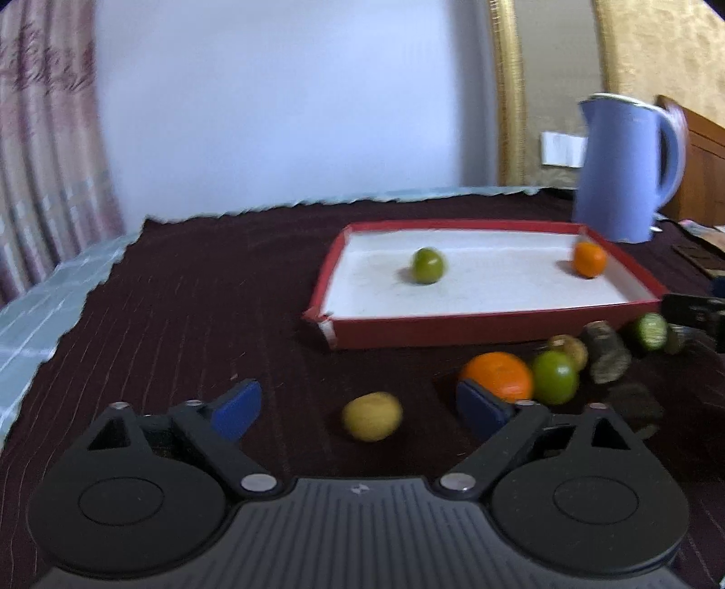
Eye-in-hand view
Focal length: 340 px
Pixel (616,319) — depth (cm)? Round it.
About 22 cm.
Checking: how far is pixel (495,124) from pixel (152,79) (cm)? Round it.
About 101 cm.
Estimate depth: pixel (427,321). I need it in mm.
About 229 mm.
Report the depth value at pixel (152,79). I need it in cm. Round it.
About 73 cm.
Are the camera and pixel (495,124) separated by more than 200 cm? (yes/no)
No.
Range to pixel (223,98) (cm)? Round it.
About 78 cm.
